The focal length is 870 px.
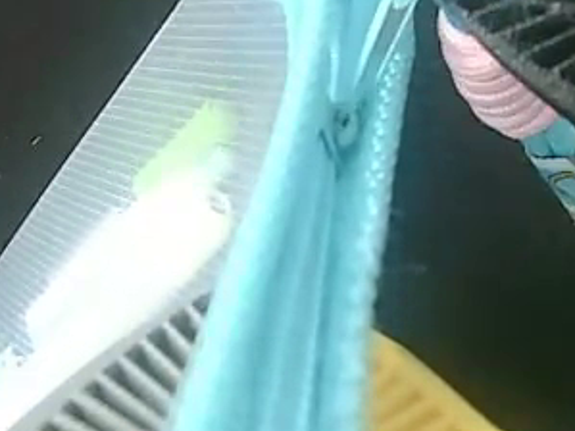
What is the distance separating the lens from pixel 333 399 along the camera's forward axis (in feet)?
0.333

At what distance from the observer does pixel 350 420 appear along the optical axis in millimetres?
99

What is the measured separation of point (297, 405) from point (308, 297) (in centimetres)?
1.5

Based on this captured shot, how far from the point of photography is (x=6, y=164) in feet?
1.022

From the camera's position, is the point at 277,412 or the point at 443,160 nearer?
the point at 277,412

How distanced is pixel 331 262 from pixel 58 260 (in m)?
0.174

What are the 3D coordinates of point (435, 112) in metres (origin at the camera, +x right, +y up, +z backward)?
(0.048, 0.033, -0.281)

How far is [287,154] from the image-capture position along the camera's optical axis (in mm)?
117

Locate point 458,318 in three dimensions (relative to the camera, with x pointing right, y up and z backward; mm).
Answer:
(49, -30, -251)

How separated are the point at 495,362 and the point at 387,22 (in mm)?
136

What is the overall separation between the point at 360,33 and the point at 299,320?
0.169 feet

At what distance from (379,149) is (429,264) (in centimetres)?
13.8

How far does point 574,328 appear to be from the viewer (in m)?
0.242

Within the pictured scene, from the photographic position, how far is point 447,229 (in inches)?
10.38

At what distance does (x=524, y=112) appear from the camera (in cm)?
14.8

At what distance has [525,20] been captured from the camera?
0.130 metres

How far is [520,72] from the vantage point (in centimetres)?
12.7

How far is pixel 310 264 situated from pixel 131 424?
0.031 meters

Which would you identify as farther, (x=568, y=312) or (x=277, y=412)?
(x=568, y=312)

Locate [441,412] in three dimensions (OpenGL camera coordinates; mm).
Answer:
(18, -23, -103)
